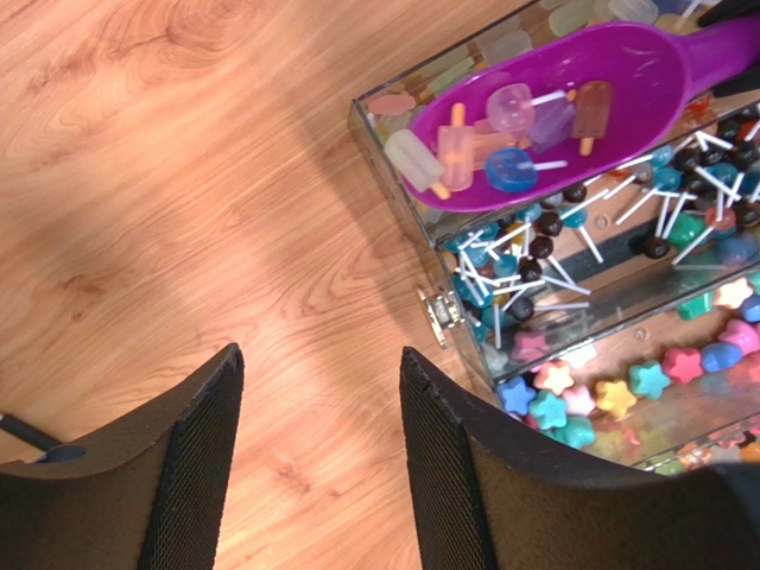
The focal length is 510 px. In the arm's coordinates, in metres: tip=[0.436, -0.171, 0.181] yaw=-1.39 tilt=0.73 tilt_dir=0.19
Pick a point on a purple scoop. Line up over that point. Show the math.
Purple scoop: at (658, 65)
Spot straight below the gripper: (326, 278)
Gap right in the image ≈ 0.135 m
Gap up in the image ≈ 0.101 m
Image right, in the arm's axes = (cos(yaw), sin(yaw)) = (cos(-1.39), sin(-1.39)) = (0.180, -0.984)
Image up, in the arm's axes = (-sin(yaw), cos(yaw)) = (0.984, 0.180)
Move = gap right × image right + gap up × image up = 0.135 × (0.180, -0.984) + 0.101 × (0.984, 0.180) = (0.124, -0.115) m
Goal = tip + move = (0.436, -0.171) + (0.124, -0.115) = (0.560, -0.286) m
Distance to move = √(0.124² + (-0.115)²) = 0.169 m
Already lined up (within 0.02 m)? 0.169 ≥ 0.02, so no
